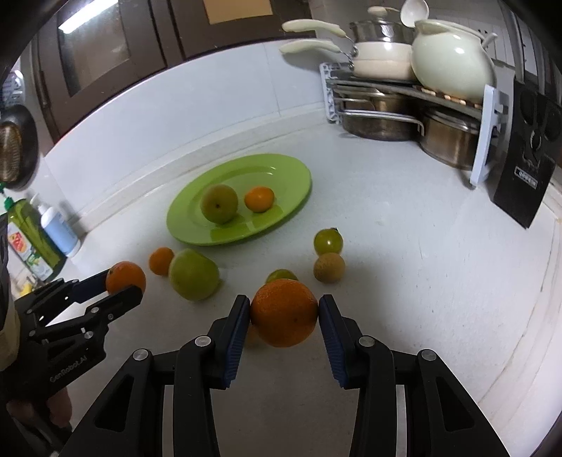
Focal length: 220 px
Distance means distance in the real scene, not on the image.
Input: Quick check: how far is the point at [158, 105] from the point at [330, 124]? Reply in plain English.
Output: 42.7 cm
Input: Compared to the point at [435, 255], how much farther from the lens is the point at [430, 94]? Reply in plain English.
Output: It's 3.4 cm farther away.
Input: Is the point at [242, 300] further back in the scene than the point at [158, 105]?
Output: no
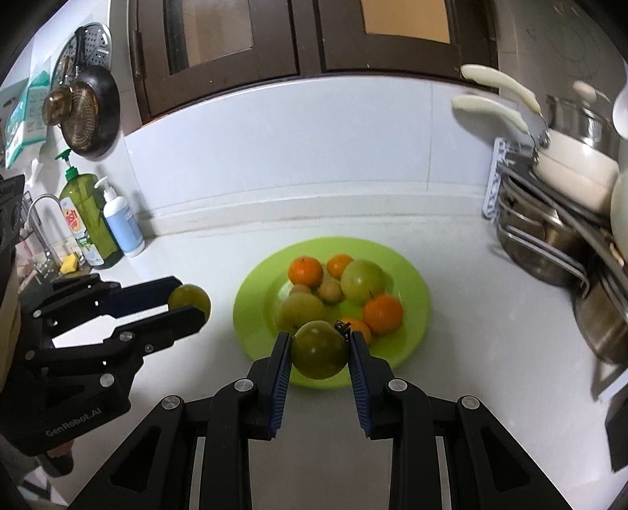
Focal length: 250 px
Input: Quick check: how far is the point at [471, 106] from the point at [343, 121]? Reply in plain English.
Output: 21.0 cm
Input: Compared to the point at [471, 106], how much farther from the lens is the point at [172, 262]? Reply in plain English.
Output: It's 12.7 cm farther away.
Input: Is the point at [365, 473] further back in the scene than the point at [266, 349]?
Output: no
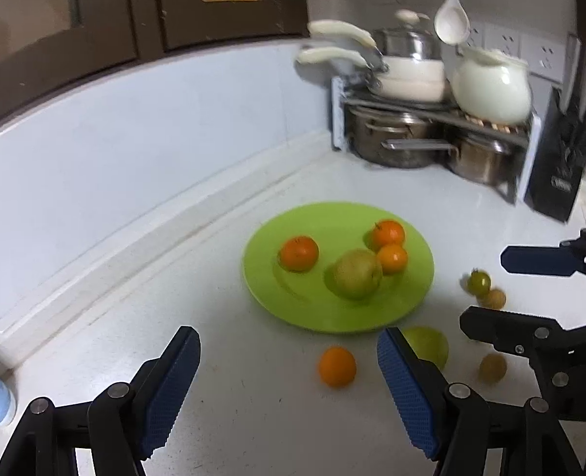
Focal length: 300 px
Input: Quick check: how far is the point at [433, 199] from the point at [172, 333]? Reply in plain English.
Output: 43.8 cm
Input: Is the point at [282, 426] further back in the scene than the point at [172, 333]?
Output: no
